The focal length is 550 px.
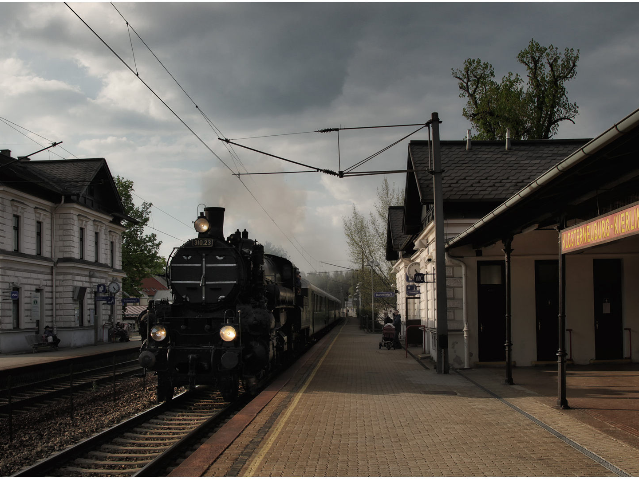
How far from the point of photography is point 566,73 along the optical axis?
1138 inches

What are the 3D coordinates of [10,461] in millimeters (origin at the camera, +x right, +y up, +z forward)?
(-3480, -2500, 6154)

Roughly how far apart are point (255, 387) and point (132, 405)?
7.36 ft

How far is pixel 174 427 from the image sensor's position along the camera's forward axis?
7665mm

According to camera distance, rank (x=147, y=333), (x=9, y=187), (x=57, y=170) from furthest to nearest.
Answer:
(x=57, y=170) → (x=9, y=187) → (x=147, y=333)

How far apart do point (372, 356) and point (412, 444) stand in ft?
40.5

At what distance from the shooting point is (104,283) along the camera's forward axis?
96.3 ft

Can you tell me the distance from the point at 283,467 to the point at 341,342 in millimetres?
20834

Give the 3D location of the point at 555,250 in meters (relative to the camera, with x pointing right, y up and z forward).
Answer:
(5.87, -0.27, 13.91)

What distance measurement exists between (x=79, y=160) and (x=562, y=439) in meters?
28.1

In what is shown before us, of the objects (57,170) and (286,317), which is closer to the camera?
(286,317)

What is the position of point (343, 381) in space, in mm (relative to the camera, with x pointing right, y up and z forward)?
(524, -3083, 12031)

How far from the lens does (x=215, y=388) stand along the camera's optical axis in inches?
399

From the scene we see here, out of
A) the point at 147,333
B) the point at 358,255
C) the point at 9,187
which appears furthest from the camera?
the point at 358,255

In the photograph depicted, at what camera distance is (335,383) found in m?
11.6

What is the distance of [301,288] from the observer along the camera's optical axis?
57.3 ft

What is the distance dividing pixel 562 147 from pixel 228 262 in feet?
40.2

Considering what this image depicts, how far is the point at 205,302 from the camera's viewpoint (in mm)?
9931

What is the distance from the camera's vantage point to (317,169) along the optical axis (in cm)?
1193

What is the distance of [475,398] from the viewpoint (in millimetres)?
9589

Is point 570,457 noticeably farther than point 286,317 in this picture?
No

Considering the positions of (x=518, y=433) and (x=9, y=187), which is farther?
(x=9, y=187)

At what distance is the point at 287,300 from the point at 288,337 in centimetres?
128
